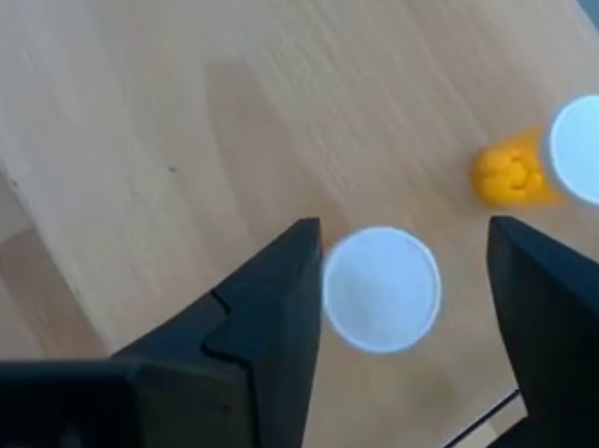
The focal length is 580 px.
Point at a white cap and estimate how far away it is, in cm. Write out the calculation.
Position in the image: (381, 283)
Edge pixels: (382, 228), (382, 352)
Apparent size = 352 - 228 = 124 px
Actual size ≈ 2.6 cm
Distance = focal length × actual size / apparent size = 580 × 2.6 / 124 = 12.2 cm
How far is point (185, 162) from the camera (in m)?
0.18
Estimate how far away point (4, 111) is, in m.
0.18
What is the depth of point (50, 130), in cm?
17.7
